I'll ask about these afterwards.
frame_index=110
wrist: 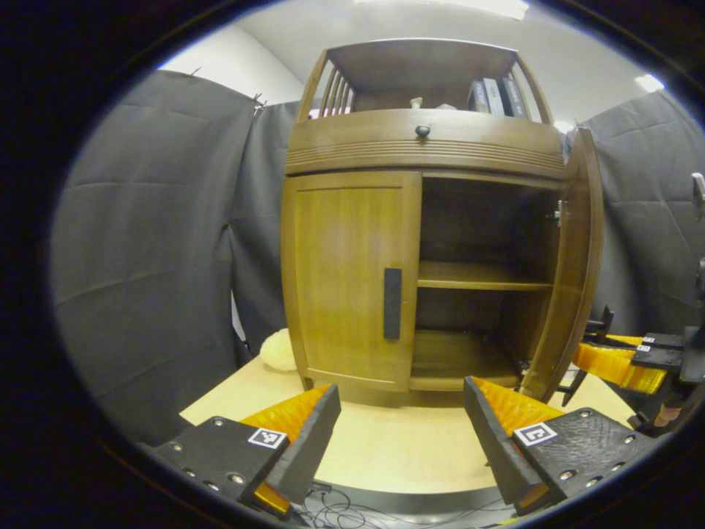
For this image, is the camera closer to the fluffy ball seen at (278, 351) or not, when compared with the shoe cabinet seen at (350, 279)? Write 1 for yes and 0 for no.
0
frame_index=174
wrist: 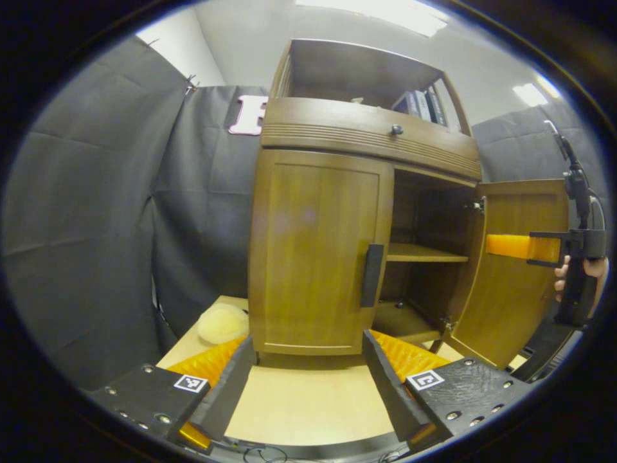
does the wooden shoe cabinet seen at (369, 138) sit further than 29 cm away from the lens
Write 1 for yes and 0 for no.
1
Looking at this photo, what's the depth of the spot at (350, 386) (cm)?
38.7 cm
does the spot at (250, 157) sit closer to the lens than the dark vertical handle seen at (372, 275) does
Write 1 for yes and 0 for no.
0
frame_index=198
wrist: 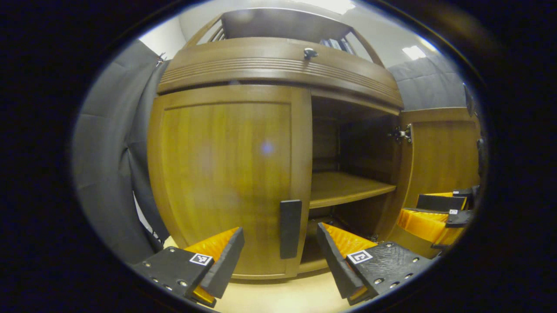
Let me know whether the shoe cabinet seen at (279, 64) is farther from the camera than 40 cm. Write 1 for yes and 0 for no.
0
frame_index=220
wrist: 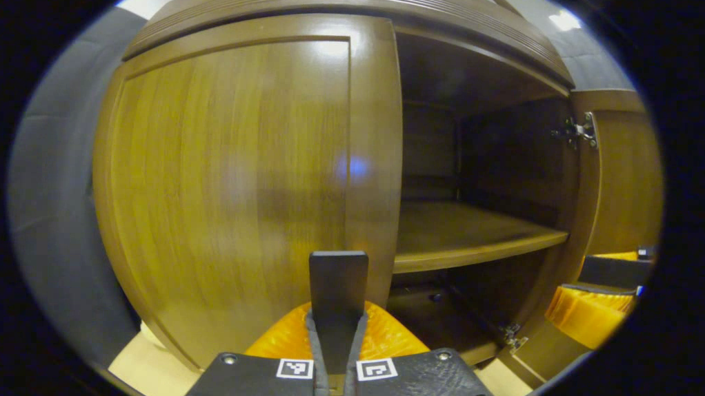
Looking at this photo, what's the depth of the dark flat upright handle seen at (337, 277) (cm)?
10.8 cm
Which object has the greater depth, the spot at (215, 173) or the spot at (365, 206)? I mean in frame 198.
the spot at (365, 206)
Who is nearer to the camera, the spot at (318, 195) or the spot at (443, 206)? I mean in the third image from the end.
the spot at (318, 195)
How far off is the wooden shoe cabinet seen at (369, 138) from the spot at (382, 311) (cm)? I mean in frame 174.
66.5 cm
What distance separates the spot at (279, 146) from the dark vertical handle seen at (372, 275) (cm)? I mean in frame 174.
35.5 cm
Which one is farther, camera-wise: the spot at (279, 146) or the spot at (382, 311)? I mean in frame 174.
the spot at (382, 311)
